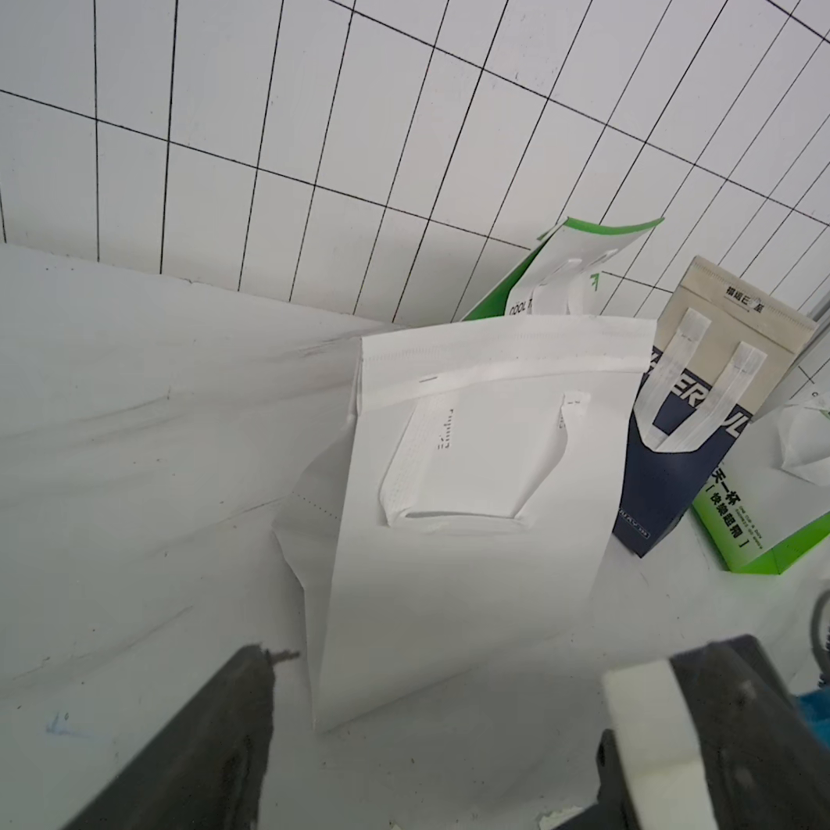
<question>Looking at the gripper, is the white bag @ <441, 527> off to its left or its right?</question>
<answer>Aligning the TCP with the white bag @ <441, 527> requires a shift to the left.</answer>
<question>tcp to the white bag @ <441, 527> along the approach axis, how far</question>
<answer>For the fingertips to be even with the white bag @ <441, 527>, the arm must advance 0.183 meters.</answer>
